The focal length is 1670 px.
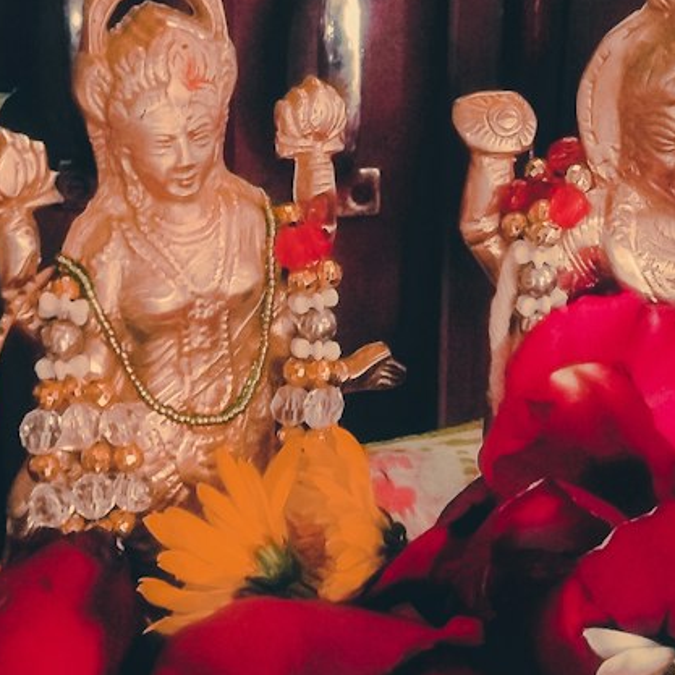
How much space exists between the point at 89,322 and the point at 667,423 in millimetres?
187

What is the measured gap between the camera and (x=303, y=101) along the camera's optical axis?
0.54 m

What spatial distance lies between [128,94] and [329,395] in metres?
0.12

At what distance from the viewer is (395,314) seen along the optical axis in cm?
62

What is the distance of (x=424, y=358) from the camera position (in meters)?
0.62

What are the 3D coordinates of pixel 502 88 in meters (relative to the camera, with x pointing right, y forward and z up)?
(0.06, 0.60, 0.09)

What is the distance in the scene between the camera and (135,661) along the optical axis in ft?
1.68

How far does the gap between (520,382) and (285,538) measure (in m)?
0.09

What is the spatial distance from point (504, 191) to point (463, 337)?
0.08 m

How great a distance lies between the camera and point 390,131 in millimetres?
597

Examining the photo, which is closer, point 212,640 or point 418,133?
point 212,640

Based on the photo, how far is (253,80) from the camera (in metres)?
0.57

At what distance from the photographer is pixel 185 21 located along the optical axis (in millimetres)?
518

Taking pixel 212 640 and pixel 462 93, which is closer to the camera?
pixel 212 640

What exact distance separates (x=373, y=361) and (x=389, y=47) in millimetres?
112

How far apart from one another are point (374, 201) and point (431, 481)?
0.10 m

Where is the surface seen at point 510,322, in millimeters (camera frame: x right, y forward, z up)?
(60, 573, 5)

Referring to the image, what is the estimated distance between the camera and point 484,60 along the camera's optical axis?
60 centimetres

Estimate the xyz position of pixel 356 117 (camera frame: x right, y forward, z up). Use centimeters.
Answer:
(1, 58, 8)

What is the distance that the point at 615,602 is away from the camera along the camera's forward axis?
20.1 inches
